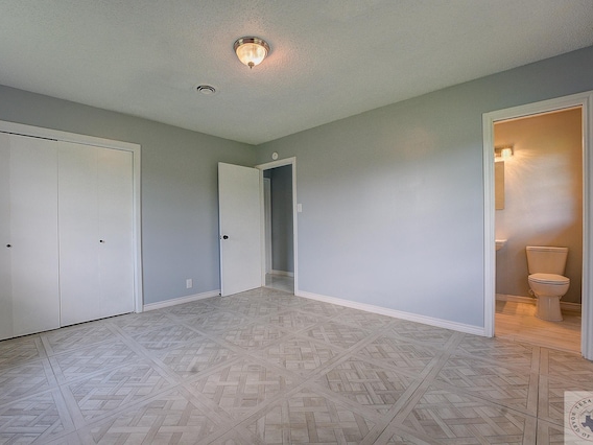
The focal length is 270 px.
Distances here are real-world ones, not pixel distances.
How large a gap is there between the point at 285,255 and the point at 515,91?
4721 millimetres

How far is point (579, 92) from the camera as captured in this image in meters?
2.26

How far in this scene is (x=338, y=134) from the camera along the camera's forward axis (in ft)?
12.3

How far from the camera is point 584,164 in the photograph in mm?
2268

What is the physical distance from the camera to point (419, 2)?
67.5 inches

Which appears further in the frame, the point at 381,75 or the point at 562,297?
the point at 562,297

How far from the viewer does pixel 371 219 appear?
344 centimetres

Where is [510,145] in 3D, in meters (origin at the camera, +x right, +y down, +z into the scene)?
(2.95, -1.06, 3.80)

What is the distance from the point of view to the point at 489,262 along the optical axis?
262cm

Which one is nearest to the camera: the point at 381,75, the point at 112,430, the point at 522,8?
the point at 112,430

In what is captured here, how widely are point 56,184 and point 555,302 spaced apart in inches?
224

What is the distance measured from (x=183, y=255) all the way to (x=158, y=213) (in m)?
0.69

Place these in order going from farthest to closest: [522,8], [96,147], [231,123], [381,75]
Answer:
[231,123], [96,147], [381,75], [522,8]

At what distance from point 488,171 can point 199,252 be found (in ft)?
12.2

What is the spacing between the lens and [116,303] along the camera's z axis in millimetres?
3302

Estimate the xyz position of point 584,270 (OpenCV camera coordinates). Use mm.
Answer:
(2352, 388, 2268)

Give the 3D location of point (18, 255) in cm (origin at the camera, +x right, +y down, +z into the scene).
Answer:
(-283, 33, 268)

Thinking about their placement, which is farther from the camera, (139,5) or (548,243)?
(548,243)

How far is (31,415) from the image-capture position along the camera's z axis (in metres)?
1.59

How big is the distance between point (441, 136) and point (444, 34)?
109 cm

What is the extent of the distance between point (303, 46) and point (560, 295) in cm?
373

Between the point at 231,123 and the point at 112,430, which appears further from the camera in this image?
the point at 231,123

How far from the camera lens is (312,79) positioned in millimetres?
2623
